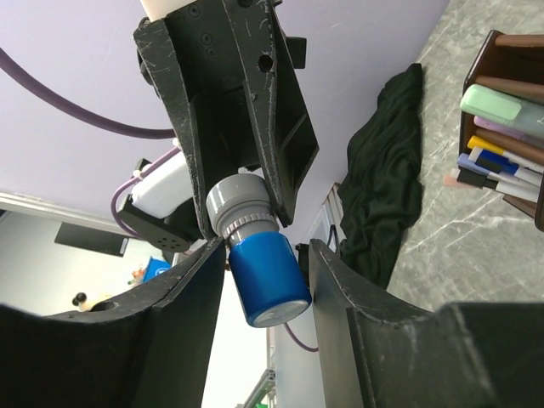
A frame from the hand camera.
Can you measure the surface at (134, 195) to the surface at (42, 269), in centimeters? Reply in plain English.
In the real scene, the surface at (134, 195) and the surface at (42, 269) are separated by 338.9 centimetres, point to point.
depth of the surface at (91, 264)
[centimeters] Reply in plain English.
Looking through the camera, the surface at (91, 264) is about 319.4 centimetres away.
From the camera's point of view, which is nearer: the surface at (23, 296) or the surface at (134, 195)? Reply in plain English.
Comparing how far the surface at (23, 296) and the surface at (134, 195) are from the camera, the nearer is the surface at (134, 195).
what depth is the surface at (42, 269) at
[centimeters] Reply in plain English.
The surface at (42, 269) is at a depth of 309.5 centimetres.
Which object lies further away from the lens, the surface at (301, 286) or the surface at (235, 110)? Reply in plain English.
Of the surface at (301, 286) and the surface at (235, 110), the one with the larger depth is the surface at (235, 110).
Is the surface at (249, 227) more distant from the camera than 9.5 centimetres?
yep
